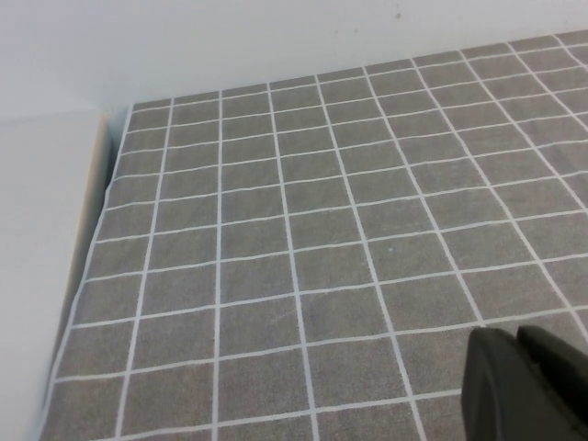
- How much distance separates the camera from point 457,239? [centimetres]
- About 37.1 centimetres.
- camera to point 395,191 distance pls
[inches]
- It's about 16.5 inches away.
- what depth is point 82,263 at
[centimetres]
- I'd estimate 40.6 centimetres.
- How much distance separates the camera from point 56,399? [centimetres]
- 31.0 centimetres from the camera.
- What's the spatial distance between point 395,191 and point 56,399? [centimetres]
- Roughly 26.5 centimetres.
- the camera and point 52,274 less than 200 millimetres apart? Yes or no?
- no
